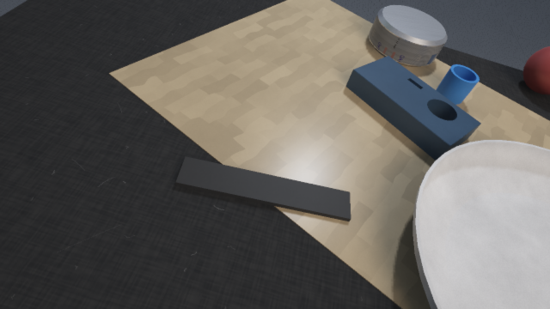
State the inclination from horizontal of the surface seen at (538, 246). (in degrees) 0°
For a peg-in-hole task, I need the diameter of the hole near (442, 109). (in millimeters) 29 mm
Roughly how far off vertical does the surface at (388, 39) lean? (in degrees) 0°
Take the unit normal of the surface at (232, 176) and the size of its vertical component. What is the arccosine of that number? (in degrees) 0°
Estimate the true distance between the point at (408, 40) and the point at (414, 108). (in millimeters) 106 mm
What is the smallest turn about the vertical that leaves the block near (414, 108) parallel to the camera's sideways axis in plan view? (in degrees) 50°
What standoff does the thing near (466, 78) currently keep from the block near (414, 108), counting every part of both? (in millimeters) 30 mm
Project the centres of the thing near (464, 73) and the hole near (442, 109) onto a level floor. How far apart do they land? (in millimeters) 69 mm
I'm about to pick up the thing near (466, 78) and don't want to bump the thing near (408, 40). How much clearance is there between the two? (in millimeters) 32 mm
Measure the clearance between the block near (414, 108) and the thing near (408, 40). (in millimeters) 29 mm
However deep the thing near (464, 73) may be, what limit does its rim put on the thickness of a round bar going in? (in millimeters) 25 mm
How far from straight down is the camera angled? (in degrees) 43°
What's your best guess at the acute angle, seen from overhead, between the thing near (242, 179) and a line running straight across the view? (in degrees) 6°
